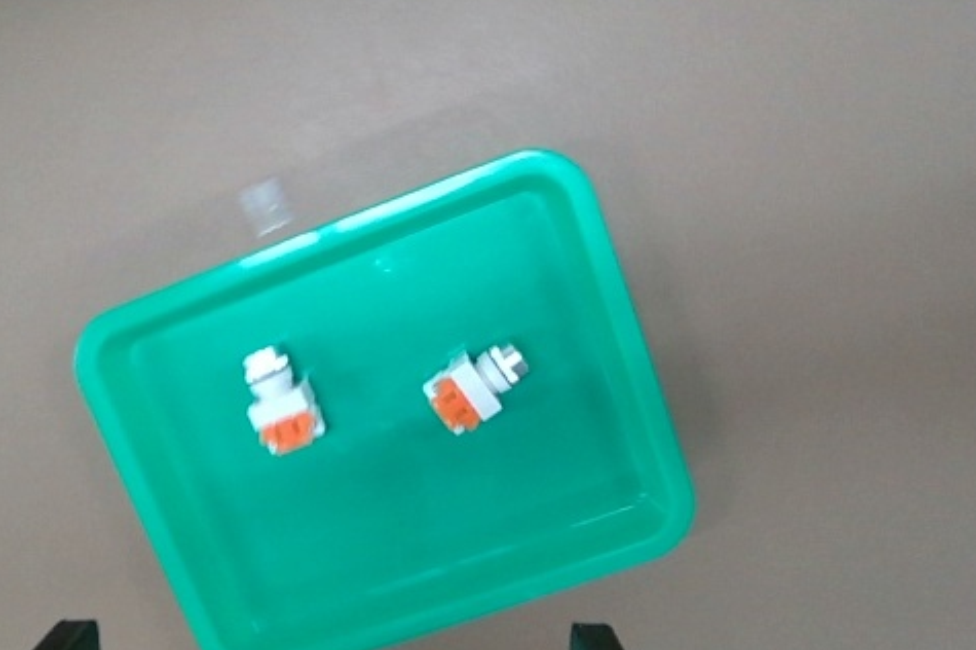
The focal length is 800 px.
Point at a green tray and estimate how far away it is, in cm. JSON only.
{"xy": [393, 531], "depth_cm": 54.3}
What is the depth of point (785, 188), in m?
0.490
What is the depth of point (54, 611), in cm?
57.5
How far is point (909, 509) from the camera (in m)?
0.525
